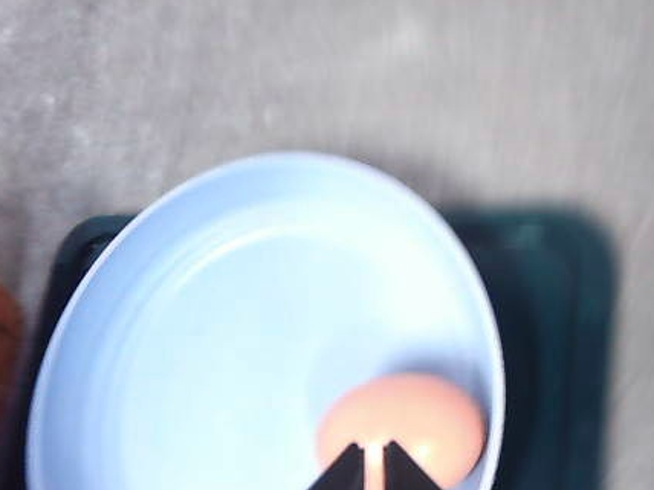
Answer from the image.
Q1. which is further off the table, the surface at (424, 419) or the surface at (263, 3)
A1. surface at (424, 419)

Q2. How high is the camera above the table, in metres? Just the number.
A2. 0.258

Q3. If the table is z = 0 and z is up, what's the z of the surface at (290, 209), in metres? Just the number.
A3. 0.019

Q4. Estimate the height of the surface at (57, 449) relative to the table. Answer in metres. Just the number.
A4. 0.028

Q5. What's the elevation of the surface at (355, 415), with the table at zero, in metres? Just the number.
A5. 0.045

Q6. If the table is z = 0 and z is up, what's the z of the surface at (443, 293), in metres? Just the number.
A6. 0.019

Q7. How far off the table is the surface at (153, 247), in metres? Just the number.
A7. 0.025

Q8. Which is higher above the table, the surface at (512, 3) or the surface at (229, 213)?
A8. surface at (229, 213)

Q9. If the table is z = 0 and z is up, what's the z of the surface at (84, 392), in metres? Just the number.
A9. 0.022

